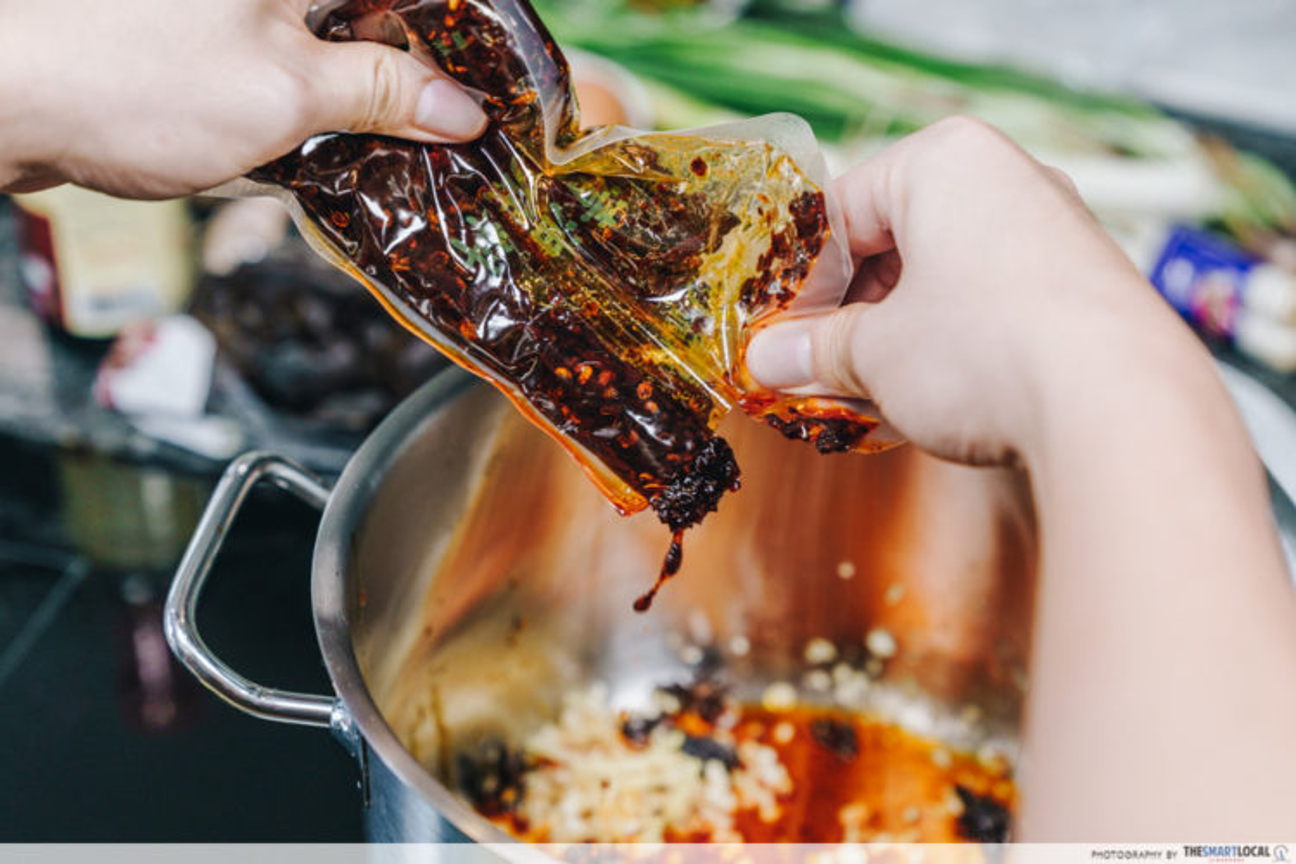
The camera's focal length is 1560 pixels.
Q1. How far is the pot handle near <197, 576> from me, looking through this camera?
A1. 467 mm

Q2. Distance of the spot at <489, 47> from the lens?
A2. 434 mm

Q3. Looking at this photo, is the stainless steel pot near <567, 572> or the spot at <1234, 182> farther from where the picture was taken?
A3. the spot at <1234, 182>

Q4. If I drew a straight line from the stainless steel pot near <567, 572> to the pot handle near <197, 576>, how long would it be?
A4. 189 mm

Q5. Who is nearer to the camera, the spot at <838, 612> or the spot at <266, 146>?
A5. the spot at <266, 146>

